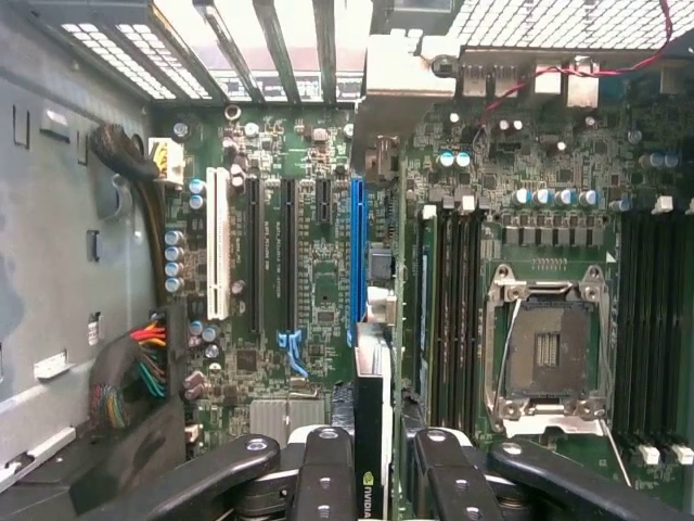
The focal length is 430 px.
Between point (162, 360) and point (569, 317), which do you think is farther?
point (569, 317)

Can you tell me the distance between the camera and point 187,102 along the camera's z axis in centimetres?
24.2

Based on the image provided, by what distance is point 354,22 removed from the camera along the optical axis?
155 mm

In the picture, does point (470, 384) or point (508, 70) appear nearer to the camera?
point (508, 70)

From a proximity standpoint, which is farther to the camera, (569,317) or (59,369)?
(569,317)

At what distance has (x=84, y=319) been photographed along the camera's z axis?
18.8 cm

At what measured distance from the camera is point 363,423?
11.9cm

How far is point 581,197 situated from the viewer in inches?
9.84

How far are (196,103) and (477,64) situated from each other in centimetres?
15.9

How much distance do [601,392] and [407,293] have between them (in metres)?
0.135

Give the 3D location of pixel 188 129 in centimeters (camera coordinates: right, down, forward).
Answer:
(-9.2, -7.9, 24.9)

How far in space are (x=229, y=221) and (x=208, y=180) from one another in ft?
0.085

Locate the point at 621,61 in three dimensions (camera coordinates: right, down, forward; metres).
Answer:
(0.146, -0.108, 0.223)

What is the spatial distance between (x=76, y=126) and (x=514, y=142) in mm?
226

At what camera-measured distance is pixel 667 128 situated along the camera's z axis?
0.828 ft

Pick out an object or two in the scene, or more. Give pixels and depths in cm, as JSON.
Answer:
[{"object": "gpu", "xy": [371, 417], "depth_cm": 11.9}, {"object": "open processor socket", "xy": [544, 352], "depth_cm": 25.8}]

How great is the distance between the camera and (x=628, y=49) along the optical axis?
215 millimetres

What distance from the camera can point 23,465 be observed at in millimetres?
148
